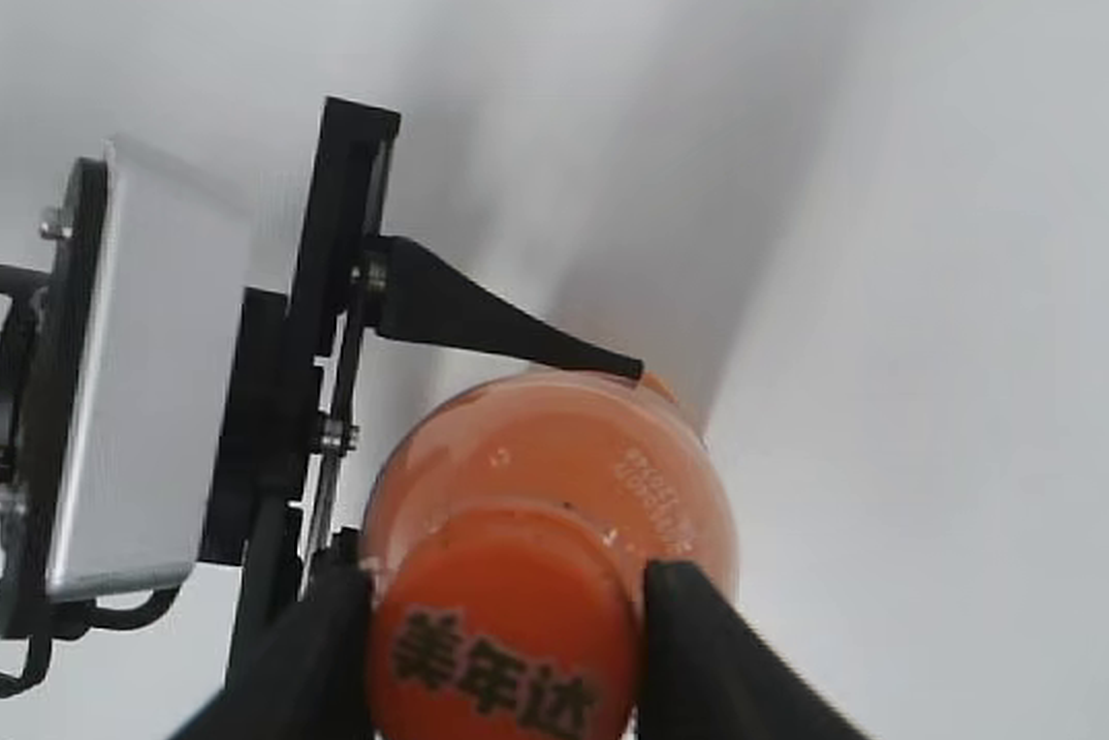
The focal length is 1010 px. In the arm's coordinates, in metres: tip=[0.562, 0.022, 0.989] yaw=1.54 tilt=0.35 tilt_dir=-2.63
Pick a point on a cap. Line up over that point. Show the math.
Cap: at (502, 679)
Going straight down, the gripper lands at: (511, 644)
Gap right in the picture ≈ 0.002 m
Gap up in the picture ≈ 0.003 m
Picture right, in the arm's axes = (cos(yaw), sin(yaw)) = (cos(1.54), sin(1.54)) = (0.031, 1.000)
Picture up, in the arm's axes = (-sin(yaw), cos(yaw)) = (-1.000, 0.031)
Move = gap right * picture right + gap up * picture up = 0.002 * (0.031, 1.000) + 0.003 * (-1.000, 0.031) = (-0.003, 0.002) m
Target = tip + move = (0.562, 0.022) + (-0.003, 0.002) = (0.559, 0.024) m
Distance to move = sqrt((-0.003)^2 + 0.002^2) = 0.004 m
Lined up already (within 0.02 m)? 0.004 < 0.02, so yes
